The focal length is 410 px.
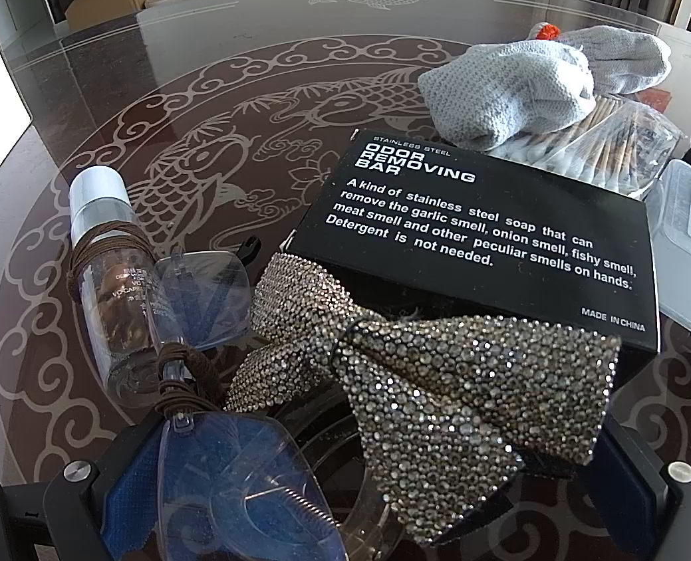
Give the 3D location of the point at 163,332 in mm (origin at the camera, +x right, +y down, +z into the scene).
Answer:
(-49, 14, 101)

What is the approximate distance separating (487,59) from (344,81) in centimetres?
11.1

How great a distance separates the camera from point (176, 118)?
8.91 inches

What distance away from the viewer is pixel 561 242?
99 millimetres

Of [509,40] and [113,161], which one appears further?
[509,40]

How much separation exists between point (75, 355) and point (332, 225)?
0.122 metres

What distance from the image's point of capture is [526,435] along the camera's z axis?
0.061 meters

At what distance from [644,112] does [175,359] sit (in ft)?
0.781

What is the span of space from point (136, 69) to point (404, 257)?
1.052ft

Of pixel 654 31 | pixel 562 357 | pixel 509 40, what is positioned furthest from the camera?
pixel 654 31

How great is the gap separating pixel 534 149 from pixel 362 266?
0.098m

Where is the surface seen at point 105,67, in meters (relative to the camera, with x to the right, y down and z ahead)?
(-0.235, -0.199, 0.303)

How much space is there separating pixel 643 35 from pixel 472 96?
129 mm

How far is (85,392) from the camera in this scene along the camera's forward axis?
0.432 ft

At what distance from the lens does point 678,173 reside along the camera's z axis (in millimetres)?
125

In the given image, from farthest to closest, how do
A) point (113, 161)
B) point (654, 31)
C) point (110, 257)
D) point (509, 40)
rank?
point (654, 31) > point (509, 40) > point (113, 161) > point (110, 257)

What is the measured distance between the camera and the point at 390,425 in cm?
6.6

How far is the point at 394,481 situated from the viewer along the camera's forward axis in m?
0.063

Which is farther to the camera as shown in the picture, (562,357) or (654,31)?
(654,31)

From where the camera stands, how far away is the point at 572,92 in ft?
0.431

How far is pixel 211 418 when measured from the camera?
0.268 feet

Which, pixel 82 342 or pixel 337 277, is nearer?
pixel 337 277

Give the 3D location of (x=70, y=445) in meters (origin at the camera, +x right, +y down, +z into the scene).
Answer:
(-0.104, 0.062, 0.119)
